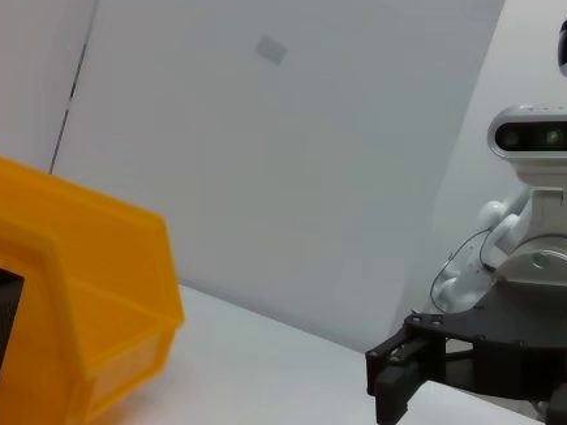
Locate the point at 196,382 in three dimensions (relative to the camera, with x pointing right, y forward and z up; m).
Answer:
(-0.065, 0.587, -0.126)

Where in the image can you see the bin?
(17, 275)

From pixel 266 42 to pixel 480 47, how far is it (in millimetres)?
208

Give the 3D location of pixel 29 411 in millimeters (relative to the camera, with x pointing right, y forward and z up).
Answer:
(-129, 401, -102)

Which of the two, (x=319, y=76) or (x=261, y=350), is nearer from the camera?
(x=261, y=350)

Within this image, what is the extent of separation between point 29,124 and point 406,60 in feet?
1.248

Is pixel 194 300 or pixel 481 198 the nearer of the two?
pixel 194 300

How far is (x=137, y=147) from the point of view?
0.837m

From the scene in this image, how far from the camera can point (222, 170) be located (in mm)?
828

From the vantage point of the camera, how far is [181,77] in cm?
82.2

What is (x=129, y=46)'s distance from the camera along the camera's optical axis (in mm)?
826

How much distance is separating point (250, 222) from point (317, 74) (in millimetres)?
166

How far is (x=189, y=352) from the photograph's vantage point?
64.5 cm

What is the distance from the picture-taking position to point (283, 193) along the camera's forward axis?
2.698ft

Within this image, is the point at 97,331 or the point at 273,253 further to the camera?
the point at 273,253

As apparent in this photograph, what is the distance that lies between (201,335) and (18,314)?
30.9 centimetres

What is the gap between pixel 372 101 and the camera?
80.0 cm

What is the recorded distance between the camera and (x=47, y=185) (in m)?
0.521
